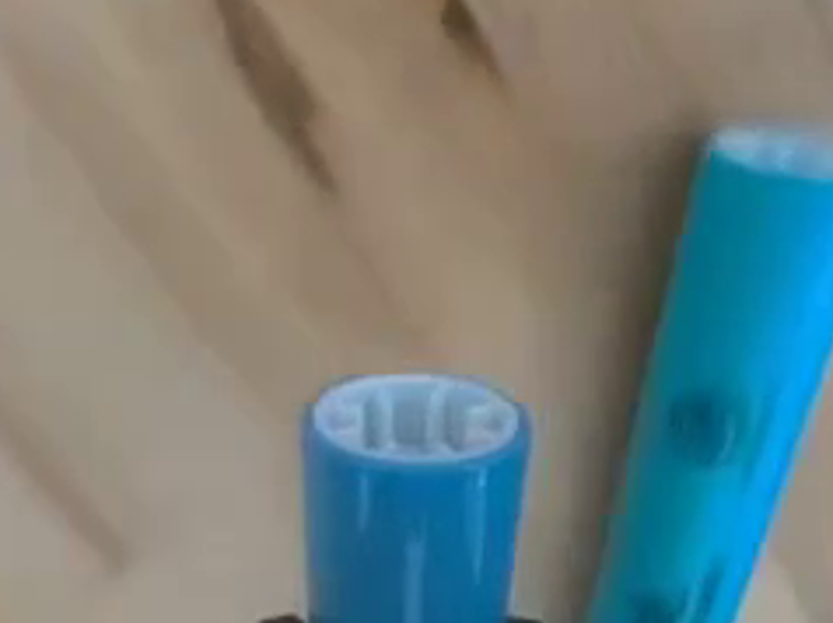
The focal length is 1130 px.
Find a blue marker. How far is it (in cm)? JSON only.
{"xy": [792, 187], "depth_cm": 10.7}
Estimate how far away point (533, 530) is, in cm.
14.6
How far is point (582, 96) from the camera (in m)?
0.116
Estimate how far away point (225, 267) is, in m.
0.126
